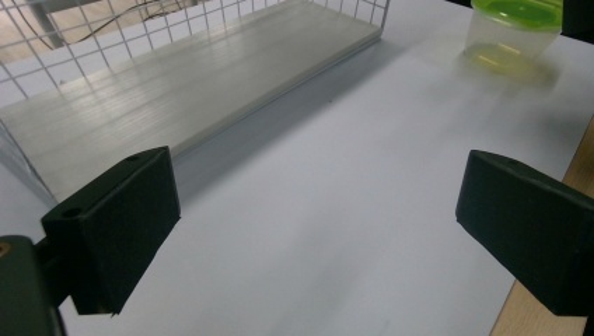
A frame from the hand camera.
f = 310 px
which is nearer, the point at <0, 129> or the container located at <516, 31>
The point at <0, 129> is the nearer one.

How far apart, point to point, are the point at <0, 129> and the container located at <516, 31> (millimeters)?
Around 490 mm.

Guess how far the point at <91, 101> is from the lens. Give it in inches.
The camera is 10.8 in from the point at <91, 101>.

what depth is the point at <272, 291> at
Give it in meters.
Looks like 0.182 m.

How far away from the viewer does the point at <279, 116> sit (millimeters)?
Somewhere near 291 mm.

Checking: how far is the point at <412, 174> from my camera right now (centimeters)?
Looks like 24.8 cm.

